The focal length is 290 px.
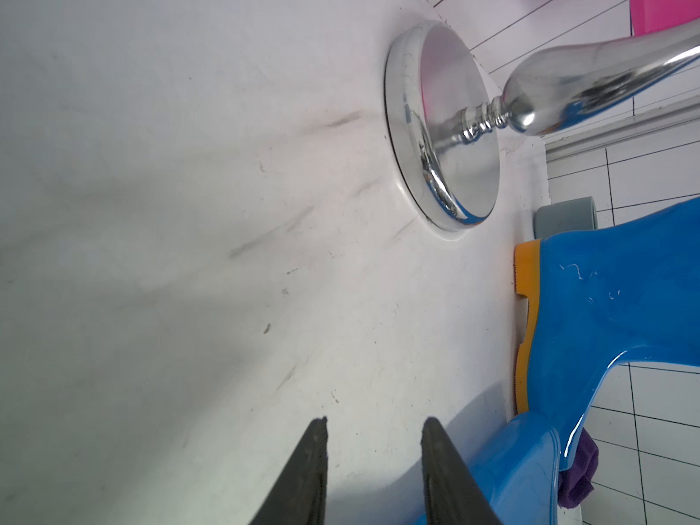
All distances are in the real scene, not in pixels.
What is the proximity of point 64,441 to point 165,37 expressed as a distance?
0.114 meters

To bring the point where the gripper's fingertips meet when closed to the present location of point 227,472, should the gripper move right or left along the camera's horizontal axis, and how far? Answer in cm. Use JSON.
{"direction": "left", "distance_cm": 4.6}

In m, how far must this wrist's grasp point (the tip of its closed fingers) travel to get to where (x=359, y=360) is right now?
0.059

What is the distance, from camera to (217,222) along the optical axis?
0.352 feet

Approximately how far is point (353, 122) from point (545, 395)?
31.1 centimetres

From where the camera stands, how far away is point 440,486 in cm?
6.7

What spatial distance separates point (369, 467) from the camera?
0.499ft

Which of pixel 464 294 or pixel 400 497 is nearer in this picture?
pixel 400 497

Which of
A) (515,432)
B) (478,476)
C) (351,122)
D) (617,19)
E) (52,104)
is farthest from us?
(617,19)

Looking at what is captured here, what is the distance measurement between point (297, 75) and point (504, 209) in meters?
0.287

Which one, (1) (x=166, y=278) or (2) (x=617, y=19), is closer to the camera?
(1) (x=166, y=278)

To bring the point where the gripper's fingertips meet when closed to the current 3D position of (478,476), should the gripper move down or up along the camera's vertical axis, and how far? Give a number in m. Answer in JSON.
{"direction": "down", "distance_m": 0.082}

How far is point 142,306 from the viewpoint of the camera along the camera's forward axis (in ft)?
0.296

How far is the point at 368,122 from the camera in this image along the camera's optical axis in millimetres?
173

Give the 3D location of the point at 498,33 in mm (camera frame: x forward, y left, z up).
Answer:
(311, -160, 232)

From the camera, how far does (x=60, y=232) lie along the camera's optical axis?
0.259 ft

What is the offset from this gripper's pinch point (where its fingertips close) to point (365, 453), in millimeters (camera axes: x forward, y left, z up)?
(56, -4, -41)

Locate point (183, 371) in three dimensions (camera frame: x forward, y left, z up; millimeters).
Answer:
(96, 53, -33)

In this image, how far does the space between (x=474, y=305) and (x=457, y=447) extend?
10.8 cm

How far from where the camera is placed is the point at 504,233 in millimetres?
331

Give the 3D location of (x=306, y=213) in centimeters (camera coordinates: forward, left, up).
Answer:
(13.6, 1.9, 2.1)

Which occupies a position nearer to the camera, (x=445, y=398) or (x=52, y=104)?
(x=52, y=104)

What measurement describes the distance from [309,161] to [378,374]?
111mm

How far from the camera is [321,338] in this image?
0.137 m

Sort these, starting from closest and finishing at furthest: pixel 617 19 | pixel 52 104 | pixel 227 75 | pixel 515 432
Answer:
1. pixel 52 104
2. pixel 227 75
3. pixel 515 432
4. pixel 617 19

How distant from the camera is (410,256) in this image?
19.6 centimetres
